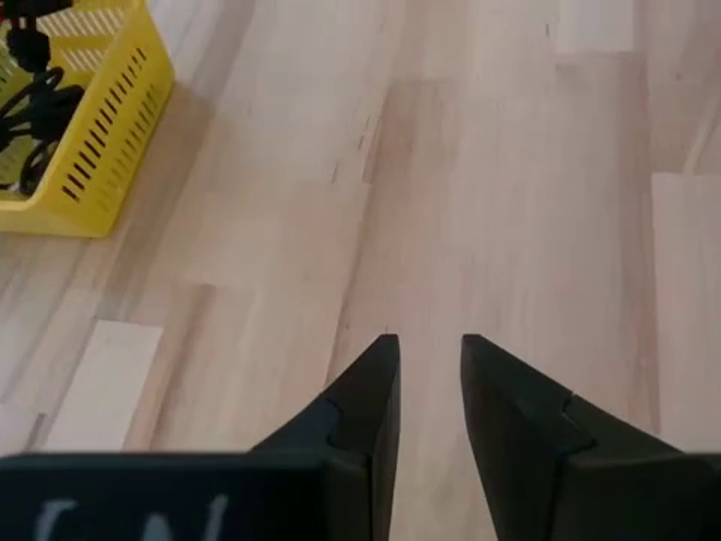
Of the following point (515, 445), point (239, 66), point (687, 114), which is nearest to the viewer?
point (515, 445)

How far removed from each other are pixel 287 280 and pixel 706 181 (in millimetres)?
208

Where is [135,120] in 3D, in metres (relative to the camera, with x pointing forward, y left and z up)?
(0.298, 0.134, 0.089)

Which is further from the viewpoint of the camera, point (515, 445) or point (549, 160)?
point (549, 160)

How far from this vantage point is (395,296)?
23.1cm

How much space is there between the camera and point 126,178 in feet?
0.975

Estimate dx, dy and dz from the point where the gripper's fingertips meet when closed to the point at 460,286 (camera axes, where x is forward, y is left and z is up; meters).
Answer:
(0.117, -0.030, 0.013)

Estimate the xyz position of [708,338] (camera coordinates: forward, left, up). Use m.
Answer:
(0.191, -0.144, -0.028)

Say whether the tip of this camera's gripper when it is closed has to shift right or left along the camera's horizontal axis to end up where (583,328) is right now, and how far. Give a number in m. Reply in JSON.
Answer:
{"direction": "right", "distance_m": 0.080}

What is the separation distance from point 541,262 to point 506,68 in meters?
0.124

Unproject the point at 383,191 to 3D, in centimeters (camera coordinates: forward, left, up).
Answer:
(25.8, -1.3, 4.2)

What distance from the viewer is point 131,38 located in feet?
0.930

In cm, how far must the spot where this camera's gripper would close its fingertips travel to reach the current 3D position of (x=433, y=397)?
10.6

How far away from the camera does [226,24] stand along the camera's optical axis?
13.64 inches

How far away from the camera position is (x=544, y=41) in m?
0.277

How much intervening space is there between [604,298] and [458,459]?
9.5 cm

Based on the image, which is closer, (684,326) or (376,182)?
(684,326)

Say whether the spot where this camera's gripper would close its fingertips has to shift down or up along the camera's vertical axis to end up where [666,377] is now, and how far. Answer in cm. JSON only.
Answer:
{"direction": "down", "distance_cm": 2.3}

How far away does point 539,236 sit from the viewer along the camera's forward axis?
22.7 cm

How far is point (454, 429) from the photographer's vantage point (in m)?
0.200

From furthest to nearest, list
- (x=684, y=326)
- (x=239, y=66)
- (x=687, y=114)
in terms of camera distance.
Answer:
(x=239, y=66)
(x=687, y=114)
(x=684, y=326)

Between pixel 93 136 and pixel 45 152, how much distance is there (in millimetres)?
61

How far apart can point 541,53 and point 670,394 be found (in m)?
0.197

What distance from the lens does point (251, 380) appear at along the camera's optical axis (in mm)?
230

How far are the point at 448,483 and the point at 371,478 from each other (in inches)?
5.77

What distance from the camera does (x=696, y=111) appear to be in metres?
0.236
